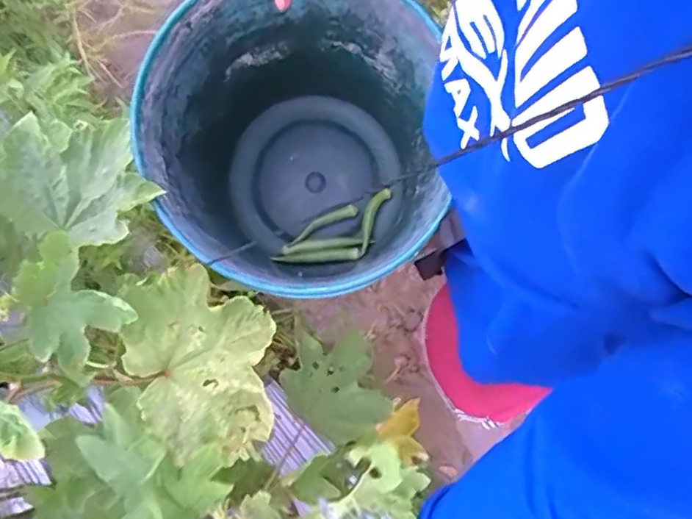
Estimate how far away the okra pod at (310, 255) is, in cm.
77.7
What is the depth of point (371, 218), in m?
0.782
